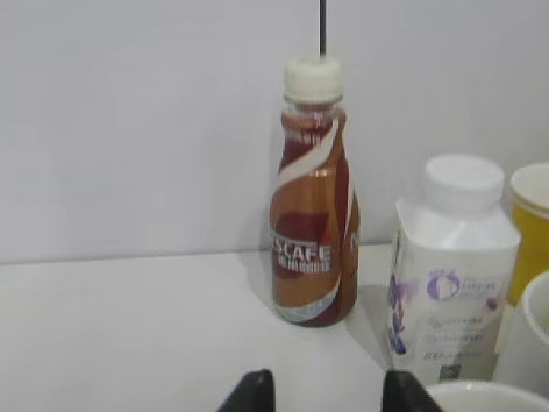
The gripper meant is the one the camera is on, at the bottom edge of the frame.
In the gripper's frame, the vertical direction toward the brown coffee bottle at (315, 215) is down.
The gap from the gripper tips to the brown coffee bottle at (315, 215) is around 9 inches.
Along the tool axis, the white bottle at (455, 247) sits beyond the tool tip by 6 inches.
